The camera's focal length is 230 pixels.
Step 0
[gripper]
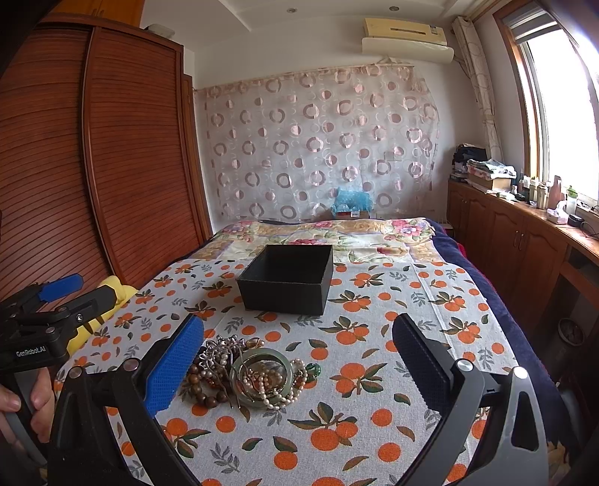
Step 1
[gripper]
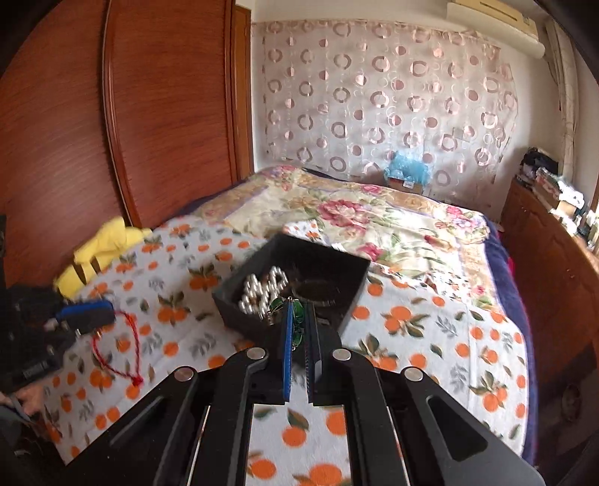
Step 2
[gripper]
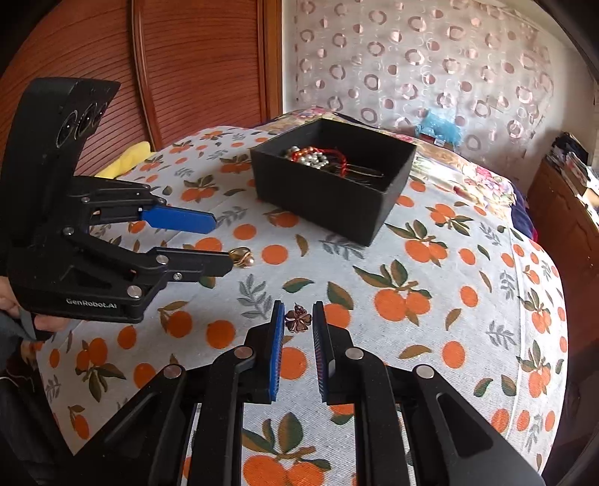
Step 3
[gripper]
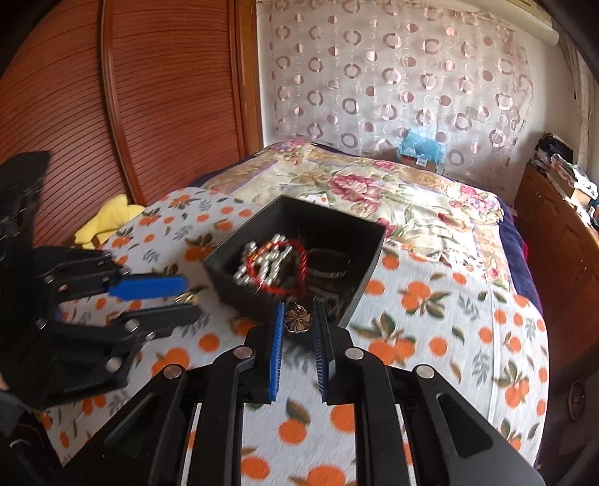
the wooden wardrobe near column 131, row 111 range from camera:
0.57 m
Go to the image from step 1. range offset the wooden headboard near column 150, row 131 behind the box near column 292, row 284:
0.43 m
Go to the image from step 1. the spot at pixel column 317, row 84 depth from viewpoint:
1.59 m
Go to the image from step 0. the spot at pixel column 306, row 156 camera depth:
2.02 m
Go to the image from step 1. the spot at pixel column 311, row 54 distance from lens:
1.43 m
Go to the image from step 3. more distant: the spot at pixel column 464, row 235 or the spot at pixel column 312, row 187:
the spot at pixel column 312, row 187
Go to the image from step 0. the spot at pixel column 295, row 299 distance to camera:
0.32 m
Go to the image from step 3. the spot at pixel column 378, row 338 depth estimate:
0.19 m
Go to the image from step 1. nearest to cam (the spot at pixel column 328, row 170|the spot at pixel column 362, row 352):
the spot at pixel column 362, row 352
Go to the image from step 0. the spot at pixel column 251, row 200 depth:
2.29 m
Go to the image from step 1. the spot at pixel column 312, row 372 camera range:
0.07 m
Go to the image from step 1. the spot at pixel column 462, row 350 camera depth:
0.21 m
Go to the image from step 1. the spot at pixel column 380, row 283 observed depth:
0.30 m
